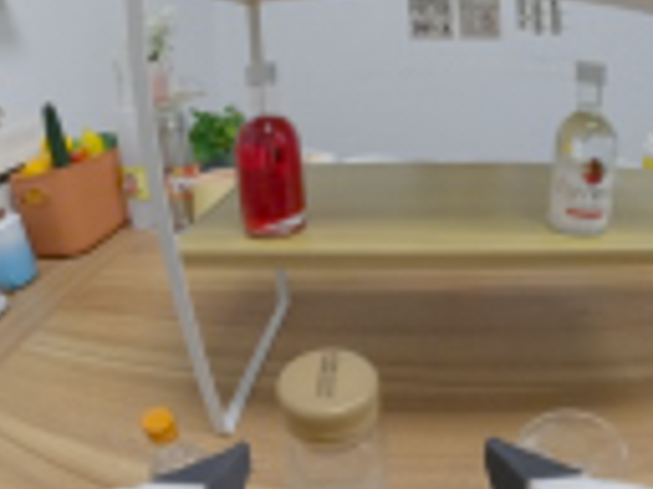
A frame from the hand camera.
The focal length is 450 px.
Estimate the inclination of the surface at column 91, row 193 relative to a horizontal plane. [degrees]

about 81°

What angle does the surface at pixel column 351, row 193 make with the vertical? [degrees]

about 89°

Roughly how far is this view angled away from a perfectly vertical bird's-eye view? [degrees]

about 66°

